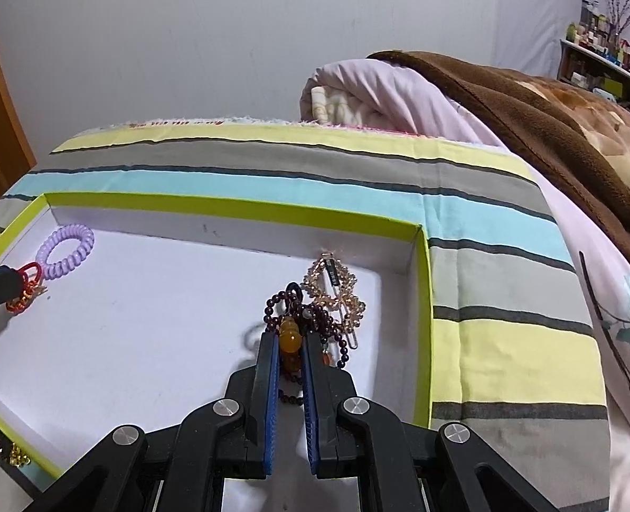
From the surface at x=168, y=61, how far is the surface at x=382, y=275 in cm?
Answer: ~117.5 cm
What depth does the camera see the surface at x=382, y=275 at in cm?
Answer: 16.9 cm from the camera.
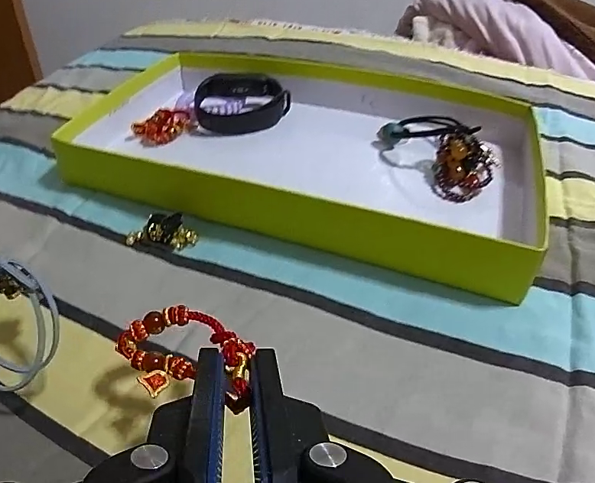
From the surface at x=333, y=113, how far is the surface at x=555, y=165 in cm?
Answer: ~16.1 cm
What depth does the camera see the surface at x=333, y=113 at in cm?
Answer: 32.9 cm from the camera.
